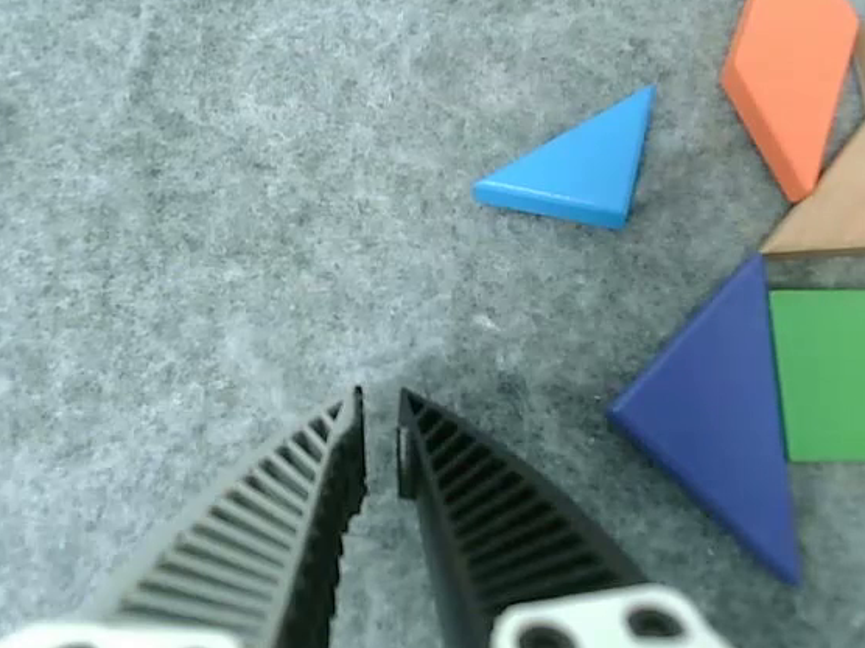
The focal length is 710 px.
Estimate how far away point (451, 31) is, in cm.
17.7
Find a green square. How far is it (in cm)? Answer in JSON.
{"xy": [857, 373], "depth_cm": 14.9}
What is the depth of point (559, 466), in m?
0.156
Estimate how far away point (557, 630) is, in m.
0.073
